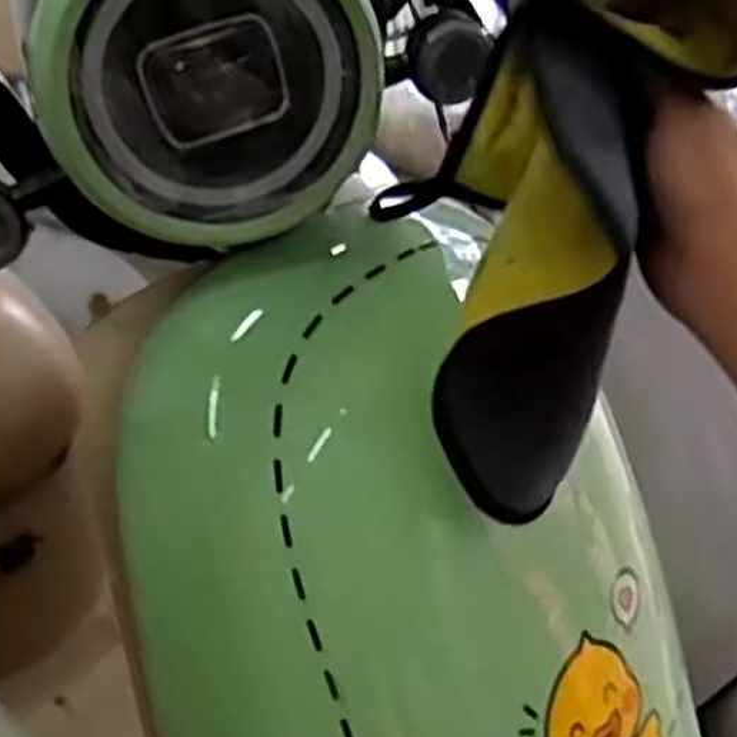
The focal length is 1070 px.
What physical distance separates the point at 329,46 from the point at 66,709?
771mm

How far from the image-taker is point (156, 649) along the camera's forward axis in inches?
20.93

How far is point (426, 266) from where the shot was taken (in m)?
0.560

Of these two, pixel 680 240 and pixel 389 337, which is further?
pixel 389 337

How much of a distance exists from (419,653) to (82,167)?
31.1 cm

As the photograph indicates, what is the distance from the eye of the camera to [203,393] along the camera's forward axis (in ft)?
1.782

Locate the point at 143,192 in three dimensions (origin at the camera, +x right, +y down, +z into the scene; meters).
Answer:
(-0.099, -0.079, 0.486)

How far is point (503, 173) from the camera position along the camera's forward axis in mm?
535

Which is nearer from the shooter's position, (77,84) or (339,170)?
(77,84)

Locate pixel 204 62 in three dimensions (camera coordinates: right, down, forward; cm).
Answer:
(-7.7, -14.6, 51.8)

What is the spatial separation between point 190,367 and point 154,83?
138 mm

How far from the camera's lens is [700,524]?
37.13 inches

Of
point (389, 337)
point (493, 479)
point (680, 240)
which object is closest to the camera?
point (680, 240)

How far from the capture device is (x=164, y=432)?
0.532m

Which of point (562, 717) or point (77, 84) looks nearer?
point (77, 84)

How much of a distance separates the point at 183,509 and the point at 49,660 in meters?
0.589

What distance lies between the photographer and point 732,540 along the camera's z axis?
0.930 meters

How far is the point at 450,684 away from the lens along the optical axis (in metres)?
0.613

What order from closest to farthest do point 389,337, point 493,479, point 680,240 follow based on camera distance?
point 680,240, point 493,479, point 389,337

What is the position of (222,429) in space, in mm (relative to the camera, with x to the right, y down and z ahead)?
(-72, 30, 546)

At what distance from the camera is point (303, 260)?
567 mm

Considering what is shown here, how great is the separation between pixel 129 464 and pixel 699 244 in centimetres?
28.2

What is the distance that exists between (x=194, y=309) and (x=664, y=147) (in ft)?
0.807
